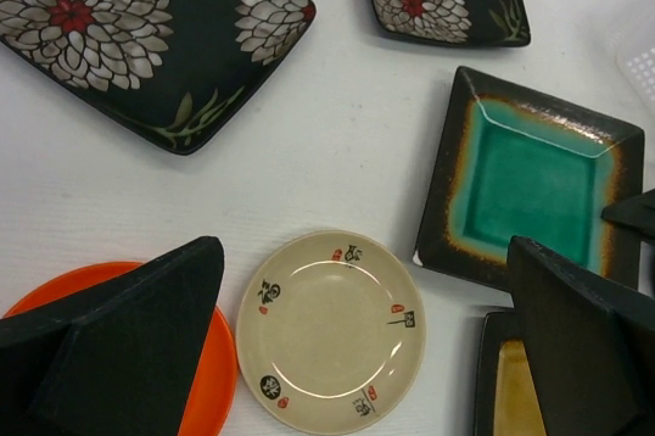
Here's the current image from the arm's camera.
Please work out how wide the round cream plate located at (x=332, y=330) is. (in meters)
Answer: To fit around the round cream plate located at (x=332, y=330), the fingers should spread 0.152 meters.
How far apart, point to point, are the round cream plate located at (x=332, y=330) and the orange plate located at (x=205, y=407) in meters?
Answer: distance from the round cream plate located at (x=332, y=330) to the orange plate located at (x=205, y=407) is roughly 0.104 meters
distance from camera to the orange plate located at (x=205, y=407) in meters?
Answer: Measured from the camera, the orange plate located at (x=205, y=407) is 0.319 meters away.
